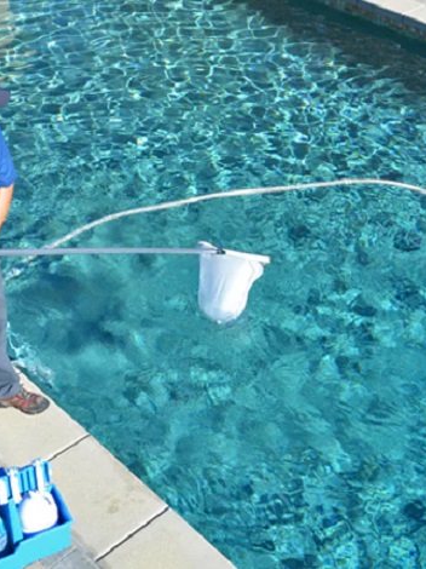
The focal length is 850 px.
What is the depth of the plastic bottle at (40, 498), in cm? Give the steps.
Opposite edges: (33, 463), (44, 530)
Real size: about 29.2 cm
Apparent size = sqrt((44 - 33)^2 + (530 - 463)^2) = 68 px
Depth = focal length * real size / apparent size = 850 * 29.2 / 68 = 365.0 cm
